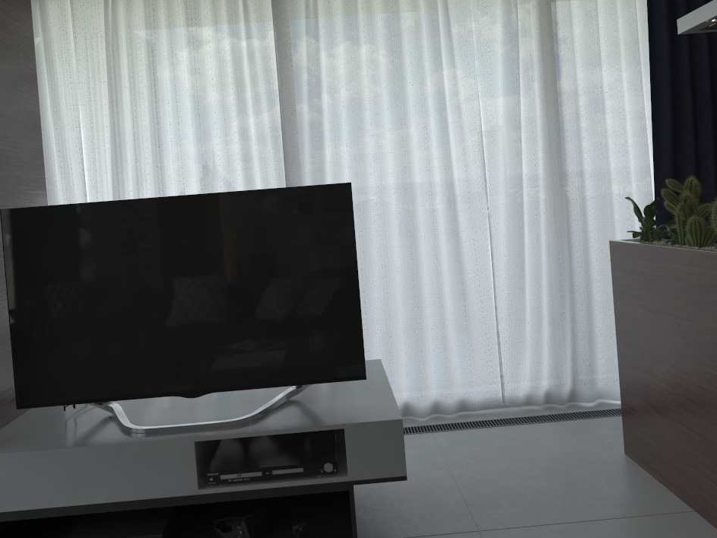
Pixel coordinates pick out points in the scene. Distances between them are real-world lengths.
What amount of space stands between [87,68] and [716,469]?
3.45 m

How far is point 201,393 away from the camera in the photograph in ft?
7.87

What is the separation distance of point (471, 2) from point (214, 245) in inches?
87.1

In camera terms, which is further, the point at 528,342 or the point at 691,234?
the point at 528,342

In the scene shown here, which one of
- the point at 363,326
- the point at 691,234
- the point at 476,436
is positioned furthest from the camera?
the point at 363,326

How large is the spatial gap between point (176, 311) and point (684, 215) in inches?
73.7

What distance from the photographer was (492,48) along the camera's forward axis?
144 inches

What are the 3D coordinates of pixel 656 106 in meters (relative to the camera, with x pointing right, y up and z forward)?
(1.64, 0.89, 3.67)

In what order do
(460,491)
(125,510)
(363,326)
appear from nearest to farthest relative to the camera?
(125,510), (460,491), (363,326)

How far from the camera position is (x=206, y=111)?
3620 mm

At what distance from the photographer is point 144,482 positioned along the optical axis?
7.25 ft

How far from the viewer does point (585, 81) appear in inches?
146

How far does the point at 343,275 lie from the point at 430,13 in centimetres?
191

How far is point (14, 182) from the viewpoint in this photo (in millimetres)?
2628

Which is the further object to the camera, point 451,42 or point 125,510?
point 451,42

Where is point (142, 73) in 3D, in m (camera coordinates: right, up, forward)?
(-1.20, 1.08, 3.64)

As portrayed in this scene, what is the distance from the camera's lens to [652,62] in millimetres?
3644

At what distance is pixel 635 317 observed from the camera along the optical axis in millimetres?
2862

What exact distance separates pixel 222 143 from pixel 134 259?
1.48 metres

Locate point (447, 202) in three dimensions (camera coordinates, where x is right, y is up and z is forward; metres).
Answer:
(0.49, 0.37, 3.70)

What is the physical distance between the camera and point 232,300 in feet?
7.80

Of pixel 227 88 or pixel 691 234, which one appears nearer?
pixel 691 234

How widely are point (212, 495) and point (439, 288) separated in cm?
188
